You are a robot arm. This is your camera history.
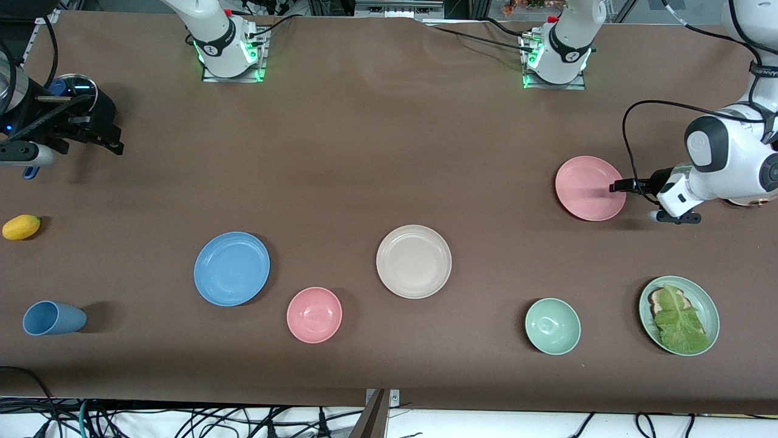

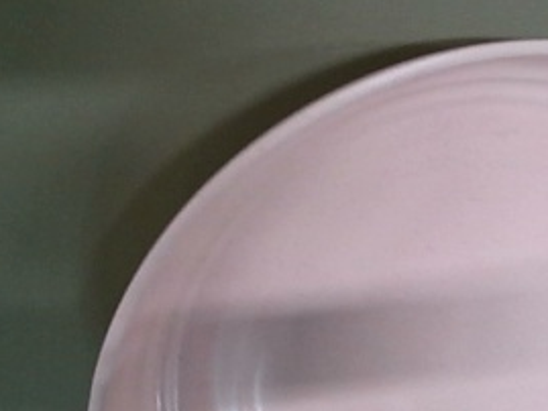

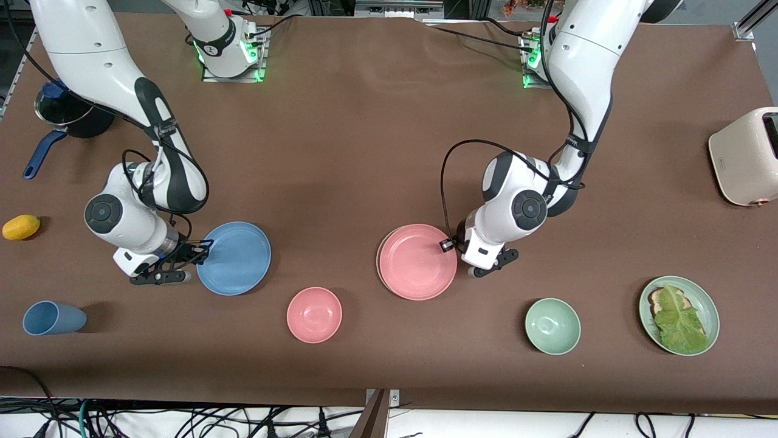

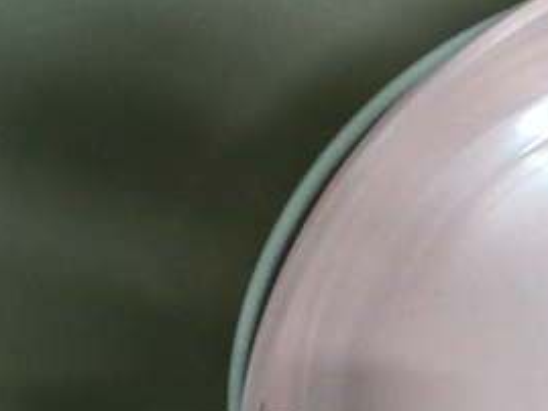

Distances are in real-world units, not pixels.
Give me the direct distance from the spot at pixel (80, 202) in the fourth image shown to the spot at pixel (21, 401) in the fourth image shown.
2.1 in or so.
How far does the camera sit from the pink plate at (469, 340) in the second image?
Maybe 8.5 in.
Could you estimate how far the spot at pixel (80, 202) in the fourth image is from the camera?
7.2 in or so.
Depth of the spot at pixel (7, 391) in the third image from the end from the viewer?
It's 8.0 in away.
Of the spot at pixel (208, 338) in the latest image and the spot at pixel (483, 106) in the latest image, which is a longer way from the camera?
That's the spot at pixel (208, 338) in the latest image.
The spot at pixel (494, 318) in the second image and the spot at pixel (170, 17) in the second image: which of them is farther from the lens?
The spot at pixel (494, 318) in the second image.
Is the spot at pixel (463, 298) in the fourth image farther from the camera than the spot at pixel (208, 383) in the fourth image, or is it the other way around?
My answer is the spot at pixel (208, 383) in the fourth image.
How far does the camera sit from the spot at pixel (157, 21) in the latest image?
I'd estimate 6.8 in.
